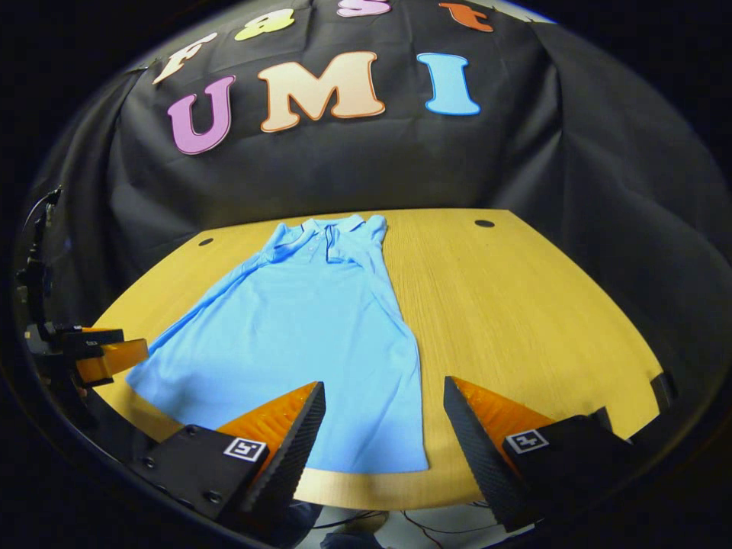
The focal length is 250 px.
How much distance separates the camera from the spot at (x=211, y=401)?

roughly 20.9 cm

Please tell me whether the spot at (x=293, y=261) or the shirt near (x=340, y=335) is farther from the camera.

the spot at (x=293, y=261)

What is the distance between the shirt near (x=340, y=335) and the spot at (x=293, y=261), measured point to point?

roughly 24.3 cm

In terms of distance from the camera, does the spot at (x=397, y=271) exceed the spot at (x=467, y=224)? Reply YES or NO.

NO

Camera-to-spot at (x=444, y=231) range?

roughly 55.4 cm

Which object has the greater depth, the spot at (x=519, y=329) or the spot at (x=213, y=392)?

the spot at (x=519, y=329)

How far is the spot at (x=211, y=401) located from the spot at (x=397, y=271)?

roughly 36.7 cm

